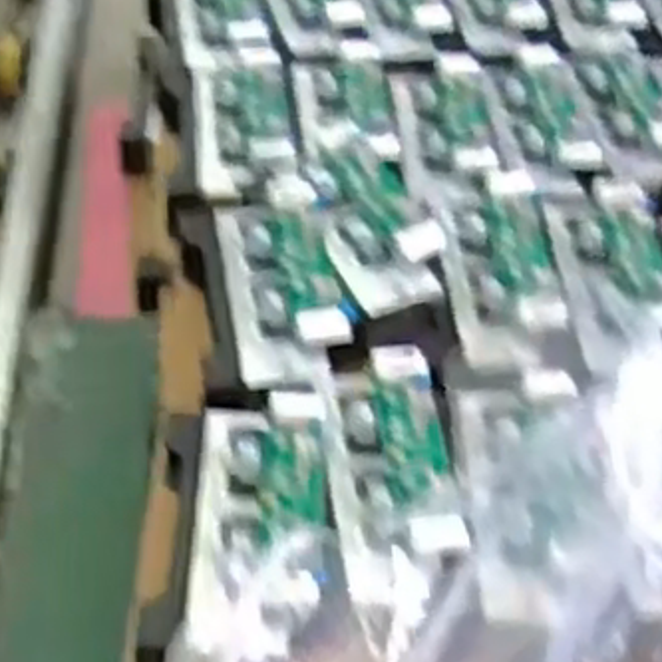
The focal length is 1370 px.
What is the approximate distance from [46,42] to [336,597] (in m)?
0.56

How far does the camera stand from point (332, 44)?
0.90m

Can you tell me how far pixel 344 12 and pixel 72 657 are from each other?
0.47 meters

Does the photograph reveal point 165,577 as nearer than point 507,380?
Yes

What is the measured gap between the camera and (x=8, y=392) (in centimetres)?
76.9

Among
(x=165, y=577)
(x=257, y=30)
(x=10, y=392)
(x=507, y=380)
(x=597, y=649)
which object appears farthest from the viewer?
(x=257, y=30)

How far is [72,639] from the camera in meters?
0.69

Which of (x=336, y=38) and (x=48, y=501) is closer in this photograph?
(x=48, y=501)

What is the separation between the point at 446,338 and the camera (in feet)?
2.32

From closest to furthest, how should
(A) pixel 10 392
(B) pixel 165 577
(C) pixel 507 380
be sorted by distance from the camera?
(B) pixel 165 577 < (C) pixel 507 380 < (A) pixel 10 392

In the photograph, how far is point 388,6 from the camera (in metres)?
0.94

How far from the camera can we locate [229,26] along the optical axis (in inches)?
35.09

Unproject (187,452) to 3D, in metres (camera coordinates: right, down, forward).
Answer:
(-0.067, 0.057, 0.645)

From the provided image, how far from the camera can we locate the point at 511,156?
0.84 metres

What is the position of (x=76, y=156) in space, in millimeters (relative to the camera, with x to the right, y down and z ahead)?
(-189, -130, 1003)

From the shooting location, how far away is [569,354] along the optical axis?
68.1 cm

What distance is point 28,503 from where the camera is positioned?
2.390ft

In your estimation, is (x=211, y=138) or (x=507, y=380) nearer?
(x=507, y=380)

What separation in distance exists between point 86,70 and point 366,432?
529mm

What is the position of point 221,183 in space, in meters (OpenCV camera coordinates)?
(-0.064, -0.086, 0.794)

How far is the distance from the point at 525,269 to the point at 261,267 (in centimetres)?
13.9

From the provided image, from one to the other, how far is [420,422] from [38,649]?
0.727 ft

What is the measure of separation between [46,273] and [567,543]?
1.473 ft
